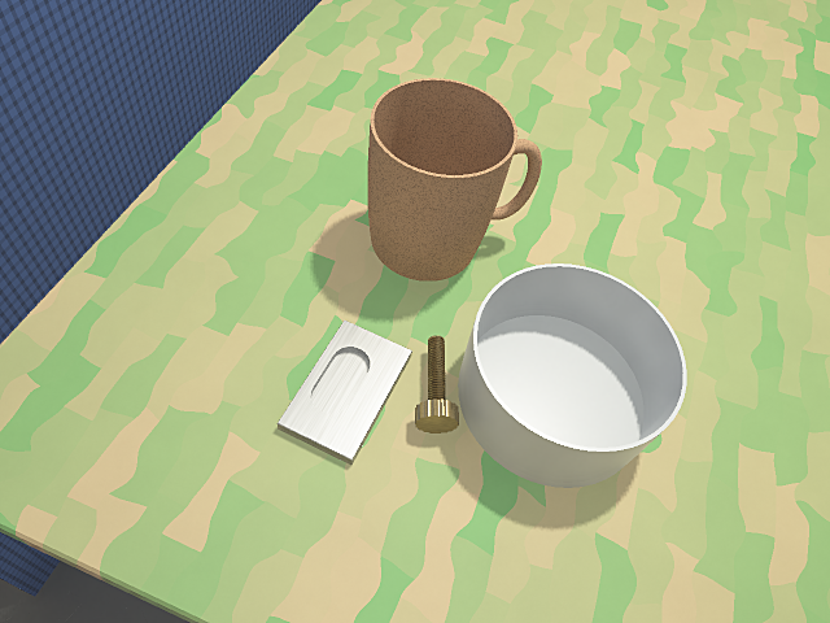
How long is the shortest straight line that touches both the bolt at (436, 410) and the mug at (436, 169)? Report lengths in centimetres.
5.9
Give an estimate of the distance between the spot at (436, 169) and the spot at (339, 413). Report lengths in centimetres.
21.8
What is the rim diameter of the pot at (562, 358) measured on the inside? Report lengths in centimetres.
13.1
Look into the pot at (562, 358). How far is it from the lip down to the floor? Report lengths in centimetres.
5.9
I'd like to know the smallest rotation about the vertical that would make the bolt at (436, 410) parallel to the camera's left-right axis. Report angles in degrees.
89
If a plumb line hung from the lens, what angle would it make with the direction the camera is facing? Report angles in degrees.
35
